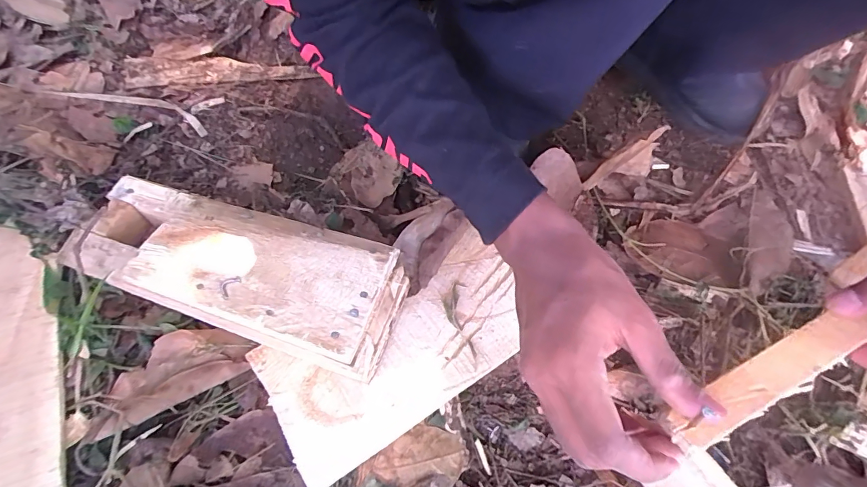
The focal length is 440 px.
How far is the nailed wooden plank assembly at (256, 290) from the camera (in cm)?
35.3
